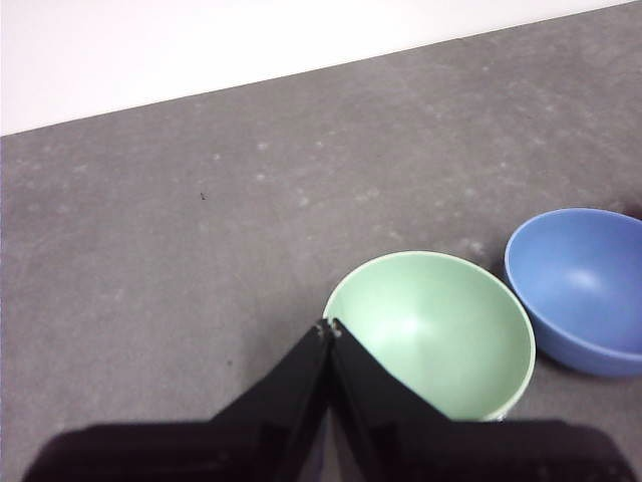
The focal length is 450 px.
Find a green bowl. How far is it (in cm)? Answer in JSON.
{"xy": [437, 320], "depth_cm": 39.9}
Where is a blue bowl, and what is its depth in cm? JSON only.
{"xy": [574, 260], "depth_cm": 42.6}
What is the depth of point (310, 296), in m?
0.450
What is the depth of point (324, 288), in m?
0.456
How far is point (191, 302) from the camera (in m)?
0.455
